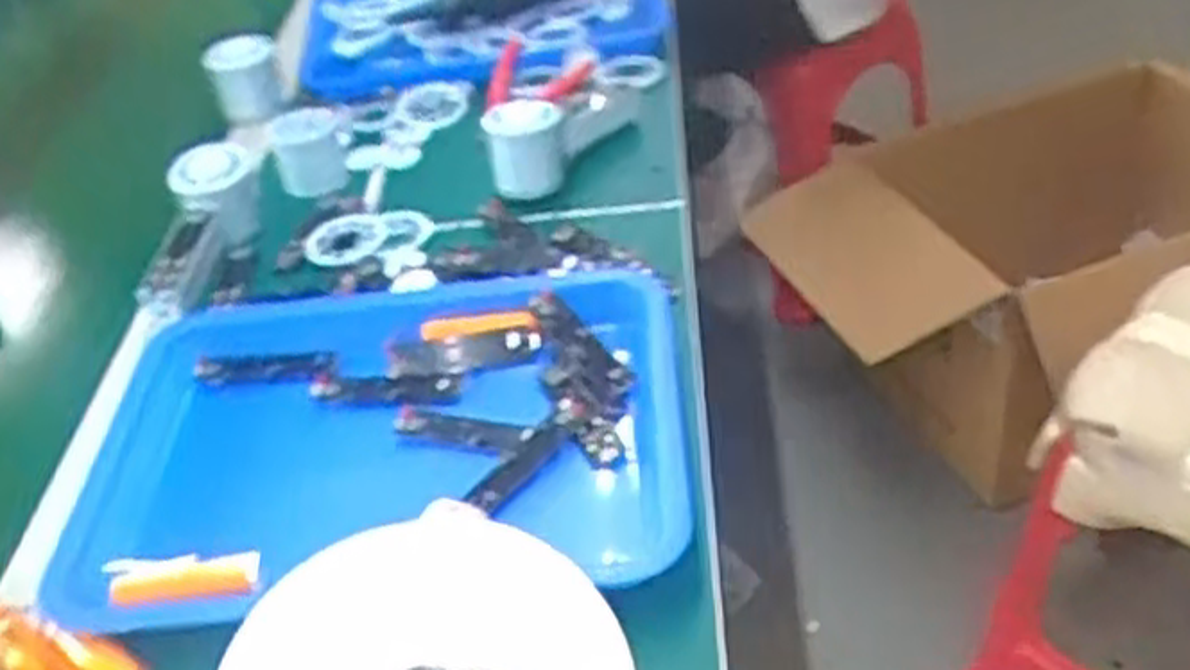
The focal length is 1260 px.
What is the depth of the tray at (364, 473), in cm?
72.4
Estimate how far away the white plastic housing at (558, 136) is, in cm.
96.7
